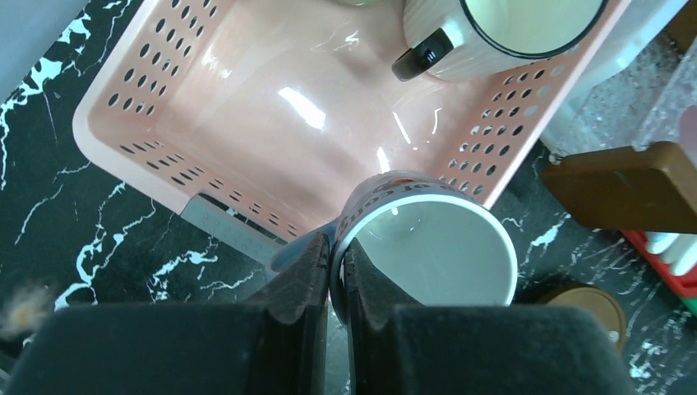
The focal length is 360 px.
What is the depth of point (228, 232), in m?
0.186
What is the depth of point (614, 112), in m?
0.261
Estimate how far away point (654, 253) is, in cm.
27.0
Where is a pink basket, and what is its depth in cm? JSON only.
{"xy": [247, 104], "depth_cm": 25.4}
